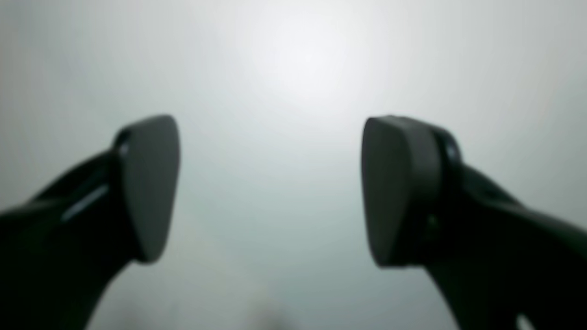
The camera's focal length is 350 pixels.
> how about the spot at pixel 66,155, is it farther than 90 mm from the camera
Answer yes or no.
yes
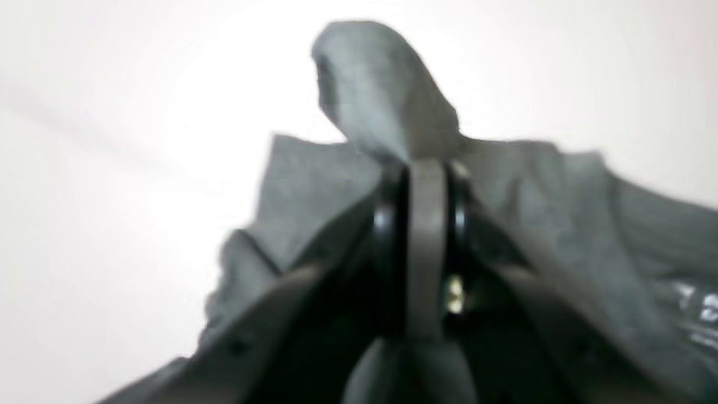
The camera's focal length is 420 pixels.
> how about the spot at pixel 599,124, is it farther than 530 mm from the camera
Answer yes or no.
no
